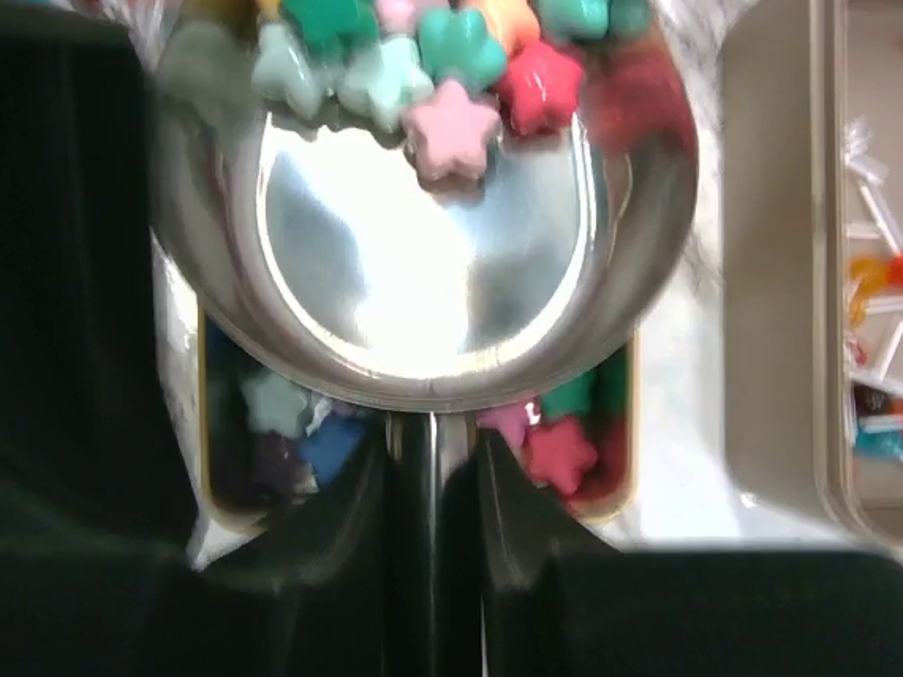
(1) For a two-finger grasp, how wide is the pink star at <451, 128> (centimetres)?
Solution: Best guess: 2.3 centimetres.
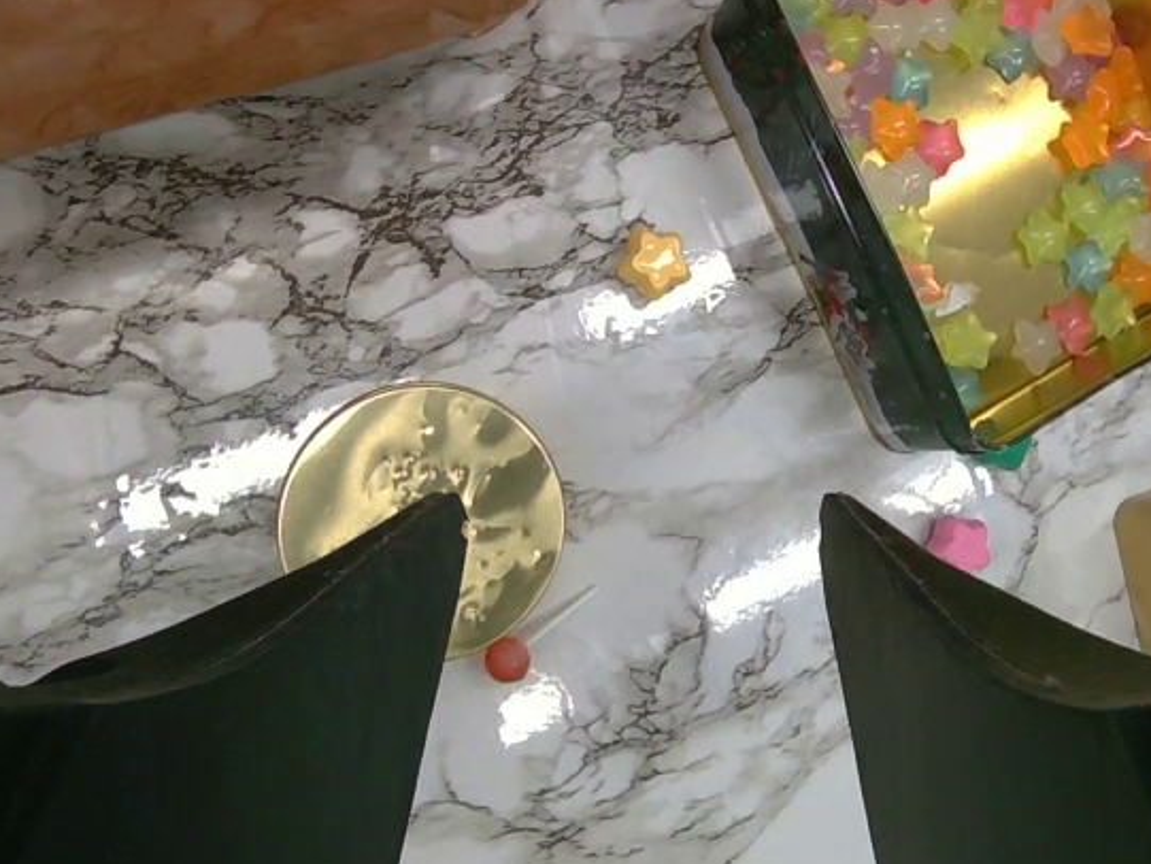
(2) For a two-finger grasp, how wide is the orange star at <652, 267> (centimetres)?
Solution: Best guess: 2.1 centimetres.
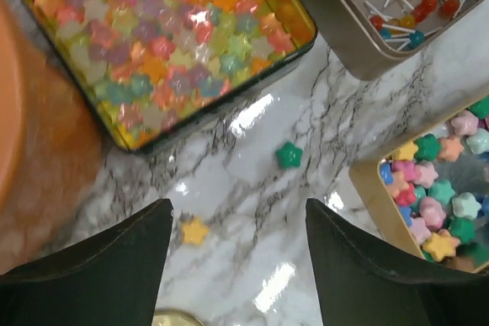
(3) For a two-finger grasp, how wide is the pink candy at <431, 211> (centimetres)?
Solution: Best guess: 1.8 centimetres.
